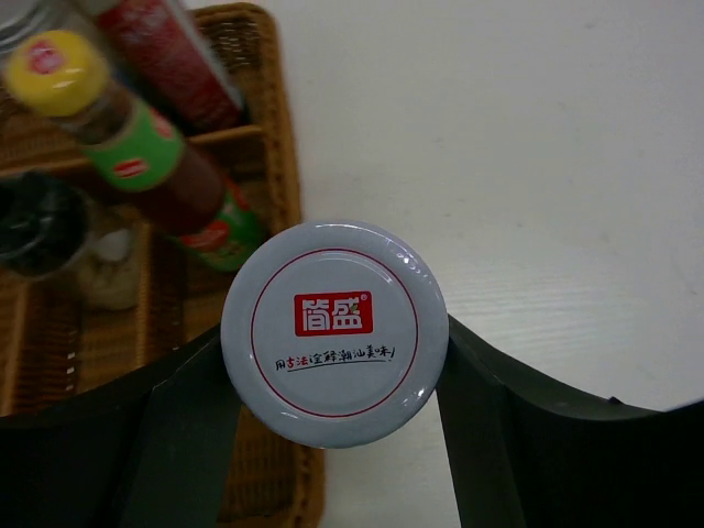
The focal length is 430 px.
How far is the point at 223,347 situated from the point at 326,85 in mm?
329

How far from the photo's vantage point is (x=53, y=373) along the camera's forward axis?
294 millimetres

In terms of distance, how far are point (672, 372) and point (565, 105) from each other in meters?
0.219

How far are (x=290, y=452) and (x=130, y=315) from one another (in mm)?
159

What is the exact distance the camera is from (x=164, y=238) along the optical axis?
308 mm

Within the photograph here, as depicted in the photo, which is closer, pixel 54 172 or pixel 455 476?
pixel 455 476

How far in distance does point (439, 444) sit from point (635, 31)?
1.256 ft

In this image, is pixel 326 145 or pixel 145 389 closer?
pixel 145 389

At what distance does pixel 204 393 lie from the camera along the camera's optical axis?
0.340 ft

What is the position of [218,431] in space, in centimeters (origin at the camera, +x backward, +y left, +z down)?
(-11.3, 3.6, 4.3)

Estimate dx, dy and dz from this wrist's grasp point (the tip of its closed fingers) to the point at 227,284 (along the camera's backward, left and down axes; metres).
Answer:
(-0.175, 0.090, -0.007)

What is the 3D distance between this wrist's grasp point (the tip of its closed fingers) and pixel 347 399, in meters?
0.039

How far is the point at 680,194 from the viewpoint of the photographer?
31.9cm

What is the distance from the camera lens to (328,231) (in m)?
0.120

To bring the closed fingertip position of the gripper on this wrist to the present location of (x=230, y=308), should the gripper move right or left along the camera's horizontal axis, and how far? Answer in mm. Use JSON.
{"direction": "left", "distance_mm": 28}

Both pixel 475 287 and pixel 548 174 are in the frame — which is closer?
pixel 475 287

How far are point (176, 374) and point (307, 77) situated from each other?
1.176 feet

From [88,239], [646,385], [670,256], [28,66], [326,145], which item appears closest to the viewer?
[28,66]

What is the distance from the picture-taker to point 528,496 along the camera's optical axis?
0.218 ft

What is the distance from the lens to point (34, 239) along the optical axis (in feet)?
0.758

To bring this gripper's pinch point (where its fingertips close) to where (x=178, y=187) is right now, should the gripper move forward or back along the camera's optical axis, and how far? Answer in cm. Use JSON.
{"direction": "forward", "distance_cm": 7.1}

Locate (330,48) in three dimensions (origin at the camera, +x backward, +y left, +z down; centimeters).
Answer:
(-40.1, 2.2, -20.4)

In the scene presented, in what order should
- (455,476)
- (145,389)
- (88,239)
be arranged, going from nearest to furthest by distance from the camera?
(145,389) < (455,476) < (88,239)

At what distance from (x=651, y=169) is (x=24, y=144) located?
1.746ft

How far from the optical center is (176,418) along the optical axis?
0.289 feet

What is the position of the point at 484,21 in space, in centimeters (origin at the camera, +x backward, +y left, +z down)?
(-39.2, -12.0, -22.5)

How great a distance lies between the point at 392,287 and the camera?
0.386ft
